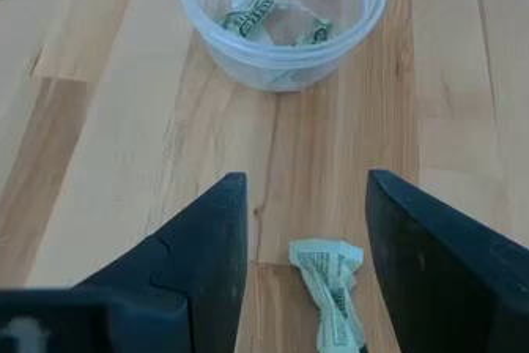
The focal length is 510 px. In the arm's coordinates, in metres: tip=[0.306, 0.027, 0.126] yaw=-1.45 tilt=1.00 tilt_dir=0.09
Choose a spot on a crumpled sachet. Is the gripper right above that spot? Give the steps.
Crumpled sachet: at (329, 301)
Where the gripper would land: (274, 339)
Gap right in the image ≈ 0.023 m
Gap up in the image ≈ 0.014 m
Image right, in the arm's axes = (cos(yaw), sin(yaw)) = (cos(-1.45), sin(-1.45)) = (0.121, -0.993)
Image up, in the arm's axes = (-sin(yaw), cos(yaw)) = (0.993, 0.121)
Move = gap right · image right + gap up · image up = 0.023 · (0.121, -0.993) + 0.014 · (0.993, 0.121) = (0.017, -0.021) m
Goal = tip + move = (0.306, 0.027) + (0.017, -0.021) = (0.323, 0.006) m
Length of the move = √(0.017² + (-0.021)²) = 0.027 m
Lined up (within 0.02 m)? 0.027 ≥ 0.02, so no
